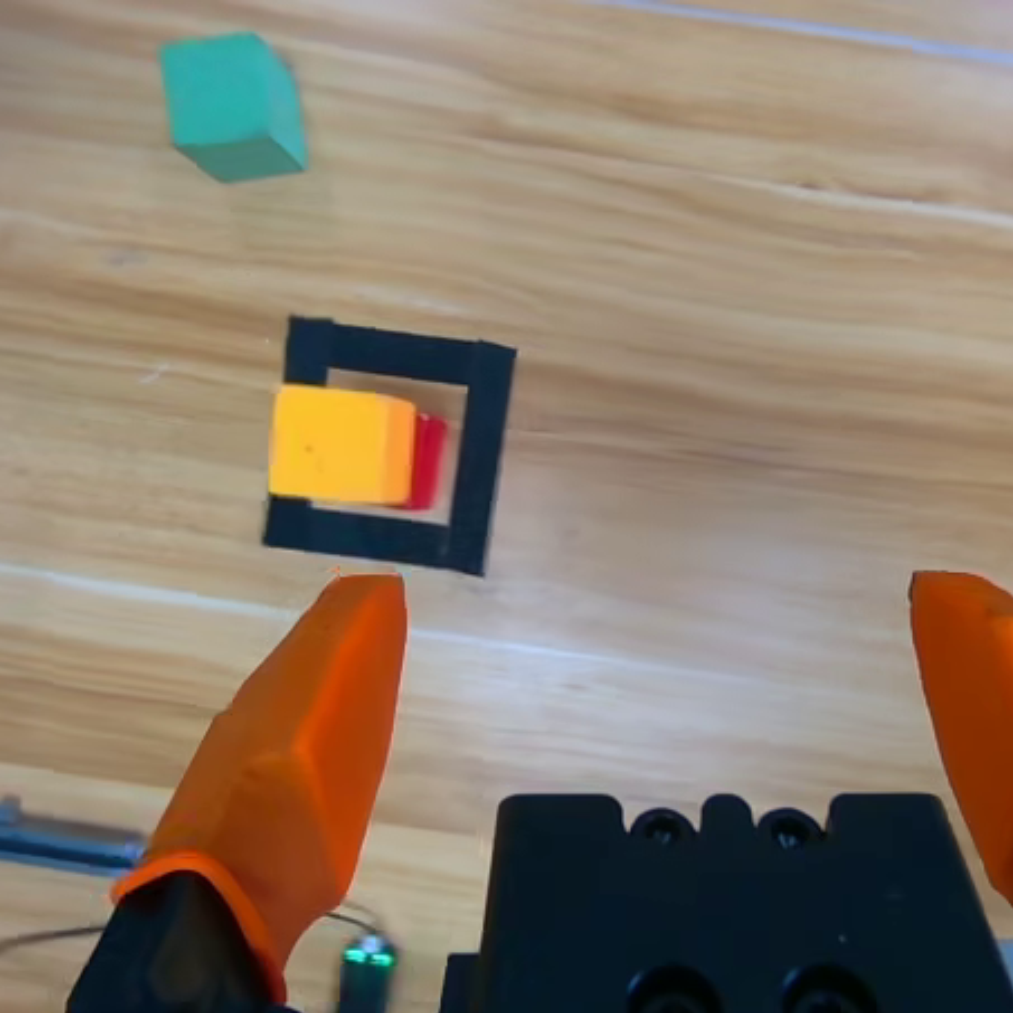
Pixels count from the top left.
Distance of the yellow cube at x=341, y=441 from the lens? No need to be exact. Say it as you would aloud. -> thirty-one centimetres
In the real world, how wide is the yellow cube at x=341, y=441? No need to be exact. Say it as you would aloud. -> five centimetres
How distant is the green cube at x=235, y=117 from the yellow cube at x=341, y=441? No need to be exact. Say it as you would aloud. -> fourteen centimetres
